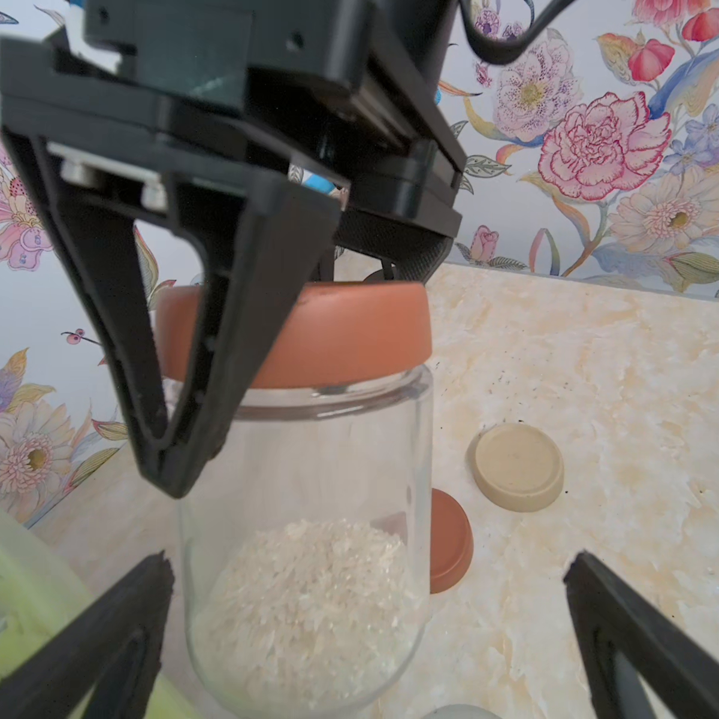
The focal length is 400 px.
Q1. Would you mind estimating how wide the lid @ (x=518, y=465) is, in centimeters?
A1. 8.3 centimeters

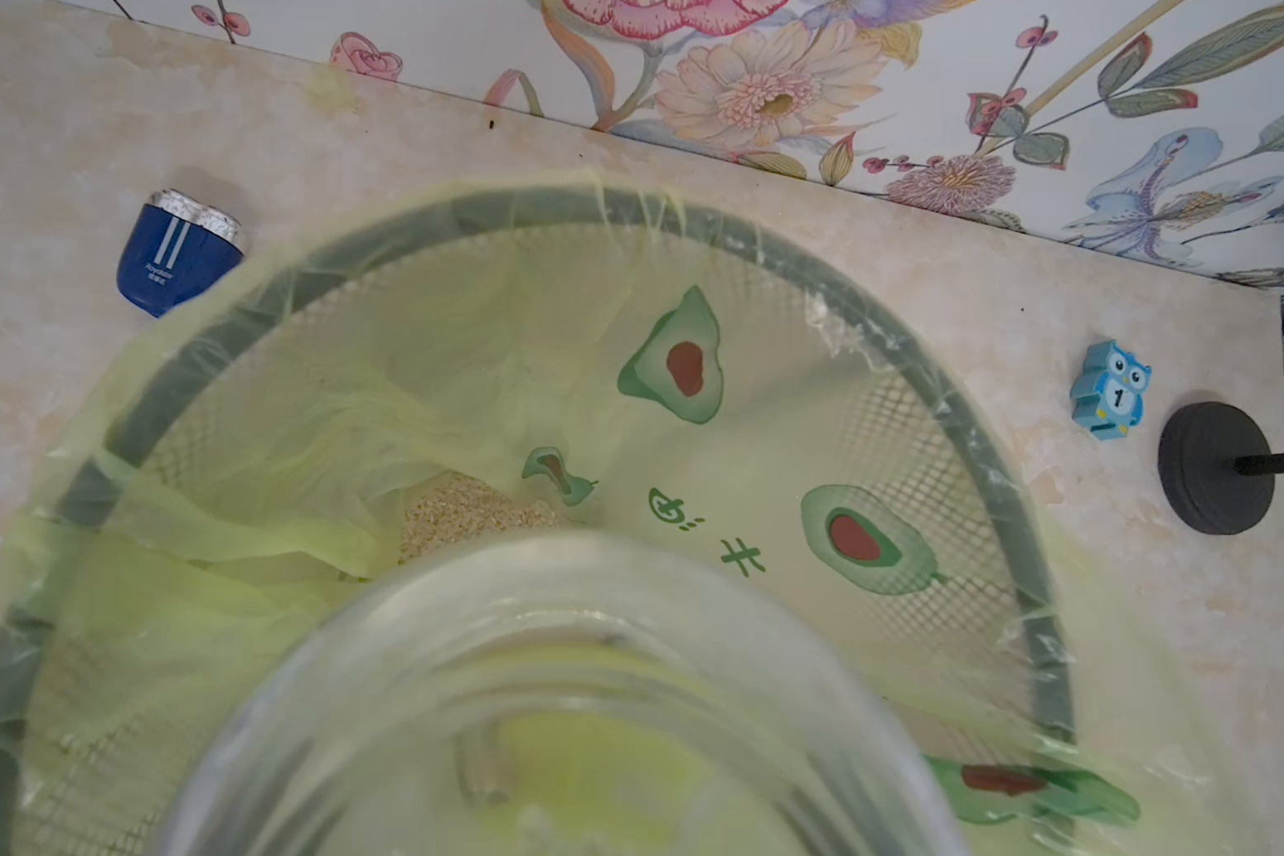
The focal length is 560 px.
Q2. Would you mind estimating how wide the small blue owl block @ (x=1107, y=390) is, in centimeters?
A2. 5.8 centimeters

